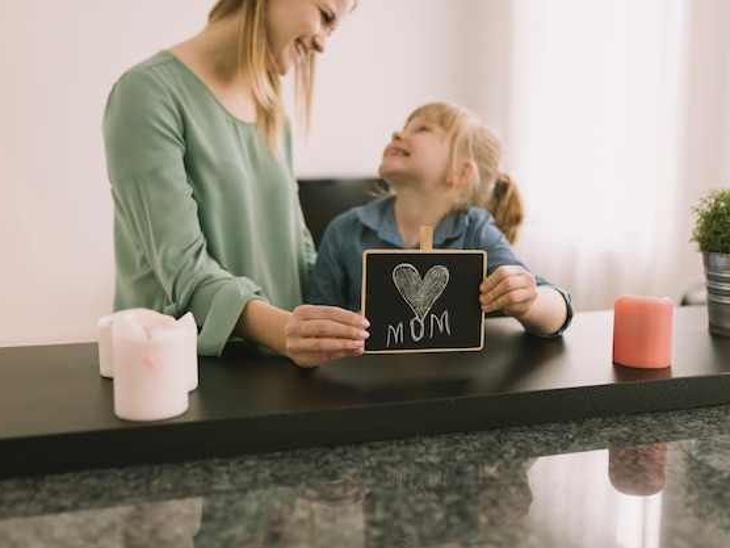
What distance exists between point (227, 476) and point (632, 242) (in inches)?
103

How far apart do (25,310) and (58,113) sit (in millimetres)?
772

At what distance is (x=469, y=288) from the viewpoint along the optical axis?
3.16 feet

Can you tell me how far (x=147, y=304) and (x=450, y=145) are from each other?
797 millimetres

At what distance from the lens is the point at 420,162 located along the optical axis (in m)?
1.72

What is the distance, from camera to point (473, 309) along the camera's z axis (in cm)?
97

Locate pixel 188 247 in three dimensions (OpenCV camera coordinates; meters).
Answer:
(-0.28, -0.04, 1.18)

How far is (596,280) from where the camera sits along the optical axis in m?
3.13

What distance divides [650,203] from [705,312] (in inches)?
62.2

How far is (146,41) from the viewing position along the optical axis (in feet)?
9.47

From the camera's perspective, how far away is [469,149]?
178cm

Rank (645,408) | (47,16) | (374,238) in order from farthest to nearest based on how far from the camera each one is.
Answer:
(47,16)
(374,238)
(645,408)

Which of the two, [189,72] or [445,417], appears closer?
[445,417]

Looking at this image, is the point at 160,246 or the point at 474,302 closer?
the point at 474,302

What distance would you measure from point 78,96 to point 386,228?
65.2 inches

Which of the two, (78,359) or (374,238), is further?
(374,238)

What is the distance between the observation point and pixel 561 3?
309 centimetres

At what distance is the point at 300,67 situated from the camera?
161 centimetres

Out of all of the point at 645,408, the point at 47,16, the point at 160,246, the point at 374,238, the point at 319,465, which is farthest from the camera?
the point at 47,16

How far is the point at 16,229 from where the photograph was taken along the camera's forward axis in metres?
2.84

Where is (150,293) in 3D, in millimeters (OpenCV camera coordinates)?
(-405, 37, 1402)

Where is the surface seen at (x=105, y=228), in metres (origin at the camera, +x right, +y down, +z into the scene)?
(-1.03, -0.18, 2.95)

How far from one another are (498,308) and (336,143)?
2.27 m
